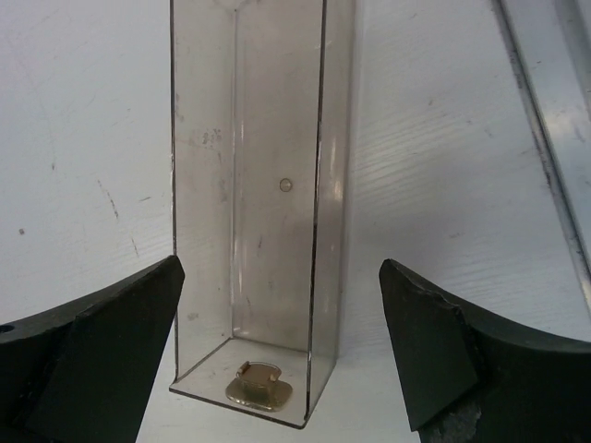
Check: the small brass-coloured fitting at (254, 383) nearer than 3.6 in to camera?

no

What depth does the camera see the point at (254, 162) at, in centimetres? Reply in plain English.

The depth of the point at (254, 162) is 24 cm.

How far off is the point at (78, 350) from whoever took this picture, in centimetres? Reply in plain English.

The z-distance from the camera to the point at (78, 350) is 8 cm.

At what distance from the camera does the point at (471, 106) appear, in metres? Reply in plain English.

Relative to the camera, the point at (471, 106) sits at a depth of 0.19 m.

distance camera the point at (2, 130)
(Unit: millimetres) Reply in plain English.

In camera coordinates, the point at (2, 130) has a depth of 314 mm.

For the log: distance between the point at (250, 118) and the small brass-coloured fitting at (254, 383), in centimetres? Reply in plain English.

The real-world distance between the point at (250, 118) and the small brass-coloured fitting at (254, 383) is approximately 16 cm.

